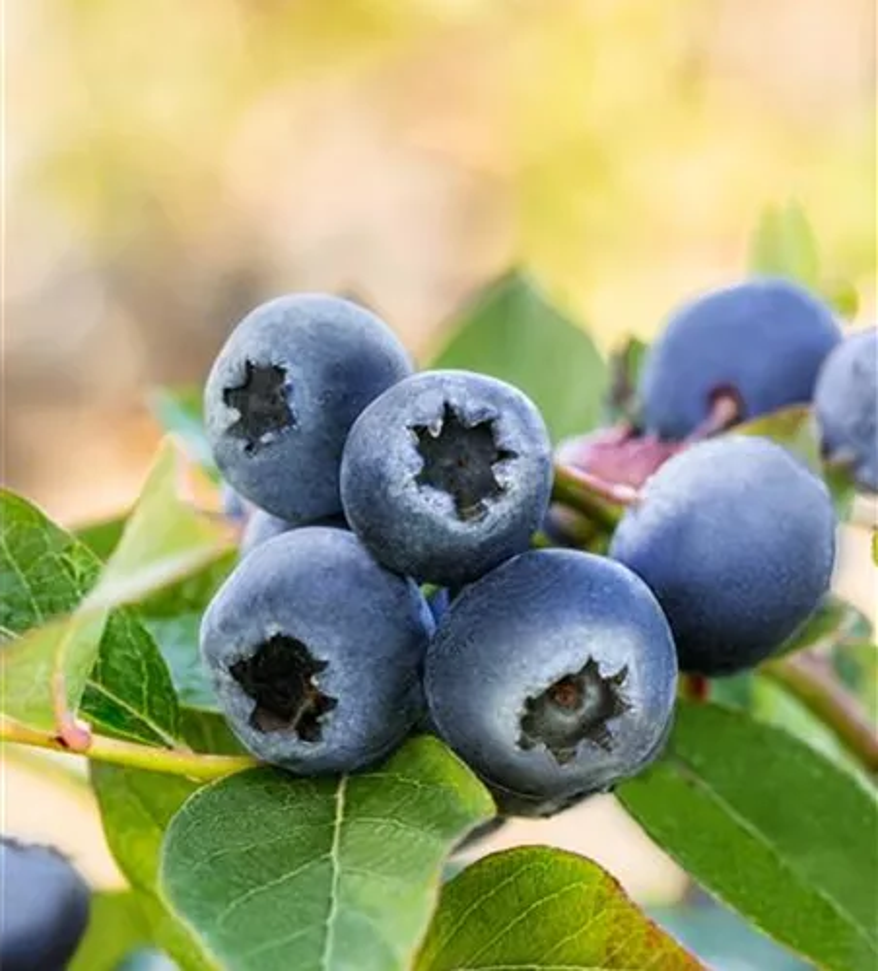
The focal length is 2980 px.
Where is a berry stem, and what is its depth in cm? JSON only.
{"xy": [591, 496], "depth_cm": 20.7}
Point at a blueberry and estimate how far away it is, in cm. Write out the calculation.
Position in the image: (552, 676)
Edges: (500, 806), (607, 560)
Apparent span = √((607 − 500)² + (806 − 560)²) = 268 px
Real span ≈ 1.6 cm
Distance = focal length × real span / apparent span = 2980 × 1.6 / 268 = 17.8 cm
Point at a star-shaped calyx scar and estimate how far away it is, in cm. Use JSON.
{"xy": [461, 461], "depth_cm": 18.4}
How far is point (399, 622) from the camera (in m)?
0.184
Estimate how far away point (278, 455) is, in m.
0.189
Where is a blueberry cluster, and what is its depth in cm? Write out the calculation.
Position in the image: (459, 525)
Edges: (214, 601), (873, 472)
Apparent span = √((873 − 214)² + (601 − 472)²) = 672 px
Real span ≈ 4.1 cm
Distance = focal length × real span / apparent span = 2980 × 4.1 / 672 = 18.2 cm
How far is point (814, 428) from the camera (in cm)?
23.2
